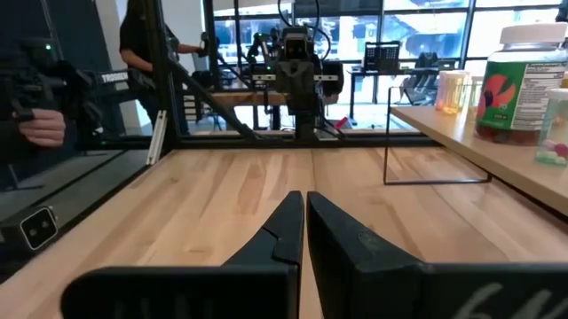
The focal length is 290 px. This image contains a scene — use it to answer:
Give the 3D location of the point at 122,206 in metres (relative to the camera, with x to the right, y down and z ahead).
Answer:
(-0.272, 0.086, 0.488)

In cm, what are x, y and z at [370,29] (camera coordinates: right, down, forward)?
(135.1, -194.3, 437.5)

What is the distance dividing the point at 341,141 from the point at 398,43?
3.959 m

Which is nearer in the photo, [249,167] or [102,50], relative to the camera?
[249,167]

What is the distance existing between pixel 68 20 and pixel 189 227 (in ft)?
12.050

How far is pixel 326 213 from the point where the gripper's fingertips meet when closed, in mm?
25

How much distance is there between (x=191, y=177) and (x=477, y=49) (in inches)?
202.90

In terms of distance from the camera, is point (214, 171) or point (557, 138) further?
point (214, 171)

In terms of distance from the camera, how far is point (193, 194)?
0.525 metres

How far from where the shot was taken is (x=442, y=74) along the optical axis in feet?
1.446

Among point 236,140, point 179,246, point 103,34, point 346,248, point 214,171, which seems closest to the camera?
point 346,248

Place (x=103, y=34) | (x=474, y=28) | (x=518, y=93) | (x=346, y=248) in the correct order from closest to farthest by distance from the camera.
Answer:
(x=346, y=248), (x=518, y=93), (x=103, y=34), (x=474, y=28)

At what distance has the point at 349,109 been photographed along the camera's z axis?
4.423 meters

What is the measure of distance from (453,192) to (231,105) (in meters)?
1.452

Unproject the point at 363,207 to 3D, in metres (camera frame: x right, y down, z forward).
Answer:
(0.131, 0.083, 0.465)

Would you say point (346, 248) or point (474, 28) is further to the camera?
point (474, 28)

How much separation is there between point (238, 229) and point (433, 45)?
496.9cm

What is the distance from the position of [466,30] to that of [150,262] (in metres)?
5.299

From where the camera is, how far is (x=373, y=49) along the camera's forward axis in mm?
4065

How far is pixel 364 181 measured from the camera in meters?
0.558

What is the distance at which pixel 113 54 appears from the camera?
3.517 meters

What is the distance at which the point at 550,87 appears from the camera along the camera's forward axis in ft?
0.871

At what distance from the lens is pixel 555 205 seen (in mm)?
194

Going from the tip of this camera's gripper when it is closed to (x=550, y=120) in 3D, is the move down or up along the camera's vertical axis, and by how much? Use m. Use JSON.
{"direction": "up", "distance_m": 0.047}

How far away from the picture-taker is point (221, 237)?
40.2cm

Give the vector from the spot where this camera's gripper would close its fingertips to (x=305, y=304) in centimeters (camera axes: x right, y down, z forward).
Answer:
(1.3, 13.1, 18.0)

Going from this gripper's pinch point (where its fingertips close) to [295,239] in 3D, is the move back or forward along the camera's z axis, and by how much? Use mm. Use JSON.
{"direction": "back", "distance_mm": 41}
